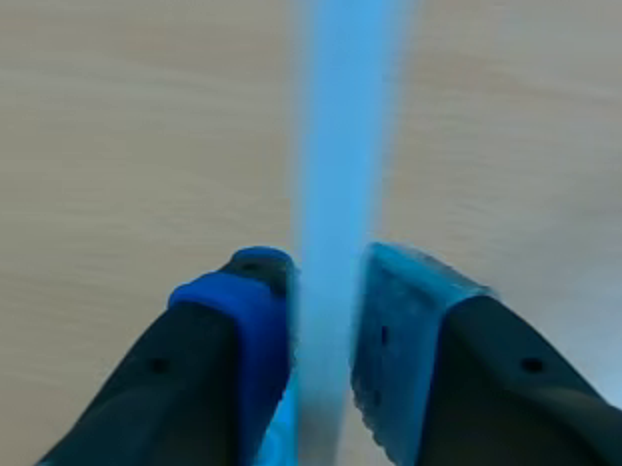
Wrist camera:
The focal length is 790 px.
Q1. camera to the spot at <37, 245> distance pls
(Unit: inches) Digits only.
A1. 7.8

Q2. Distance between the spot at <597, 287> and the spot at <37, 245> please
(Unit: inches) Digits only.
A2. 5.5

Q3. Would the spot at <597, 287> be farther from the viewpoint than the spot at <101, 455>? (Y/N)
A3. Y

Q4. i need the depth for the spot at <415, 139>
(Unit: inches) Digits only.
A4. 8.6

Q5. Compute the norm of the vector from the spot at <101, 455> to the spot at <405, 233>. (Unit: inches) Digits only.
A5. 5.4

